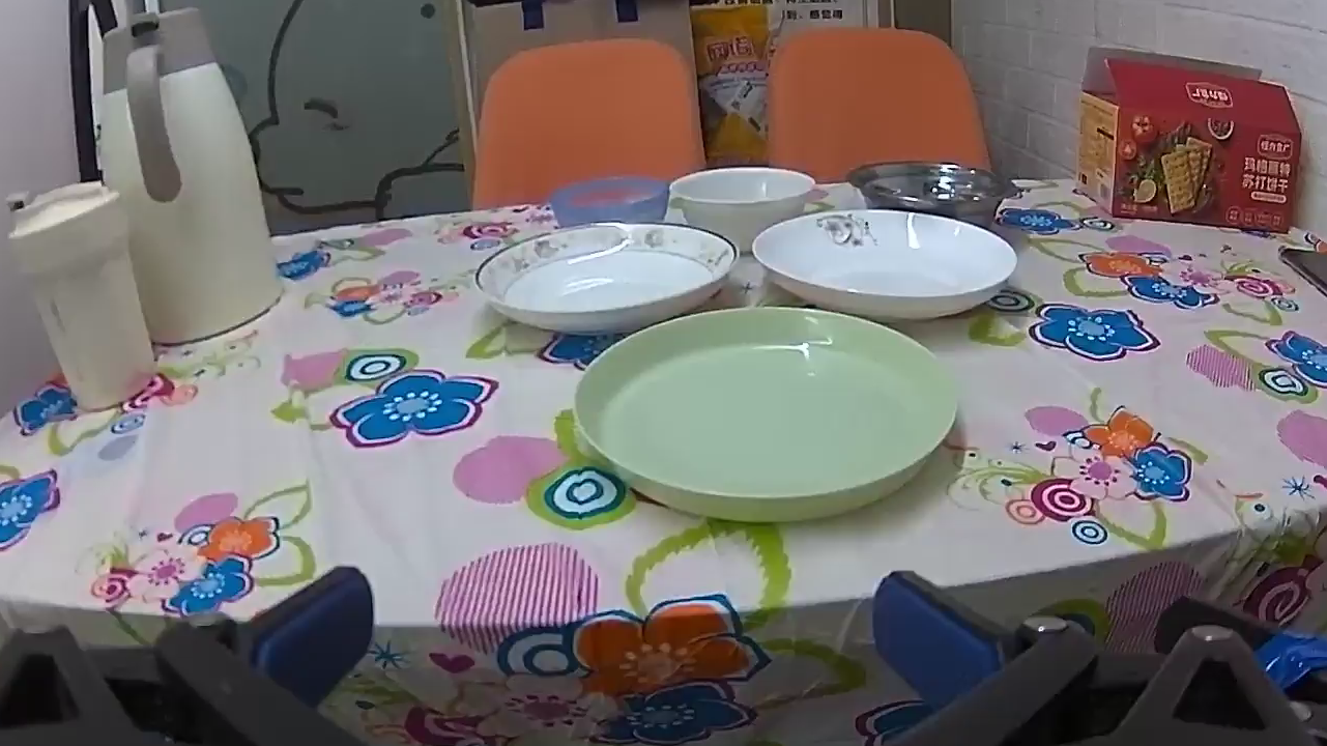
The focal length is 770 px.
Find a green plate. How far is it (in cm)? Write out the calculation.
Location: (759, 412)
Edges: (576, 414), (955, 414)
Apparent size = 955 − 576 = 379 px
Real size ≈ 17.5 cm
Depth = focal length × real size / apparent size = 770 × 17.5 / 379 = 35.6 cm
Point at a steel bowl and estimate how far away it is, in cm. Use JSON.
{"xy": [915, 178], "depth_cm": 62.3}
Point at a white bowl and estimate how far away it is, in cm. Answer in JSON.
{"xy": [863, 262], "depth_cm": 54.0}
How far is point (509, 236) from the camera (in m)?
0.68
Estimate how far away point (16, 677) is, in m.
0.07
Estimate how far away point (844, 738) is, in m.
0.30
